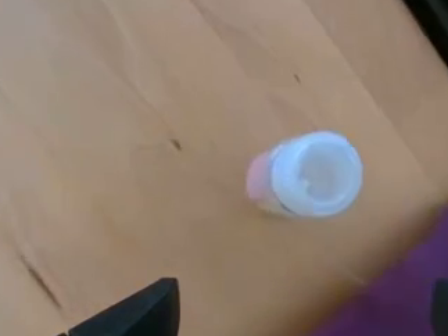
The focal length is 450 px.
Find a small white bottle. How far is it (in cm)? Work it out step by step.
Position in the image: (304, 177)
Opposite edges: (305, 135), (305, 215)
Apparent size = 215 - 135 = 80 px
True size ~ 3.1 cm
Depth = focal length * true size / apparent size = 450 * 3.1 / 80 = 17.4 cm
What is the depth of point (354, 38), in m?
0.241
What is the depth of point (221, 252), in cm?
22.2
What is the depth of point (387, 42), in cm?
24.5
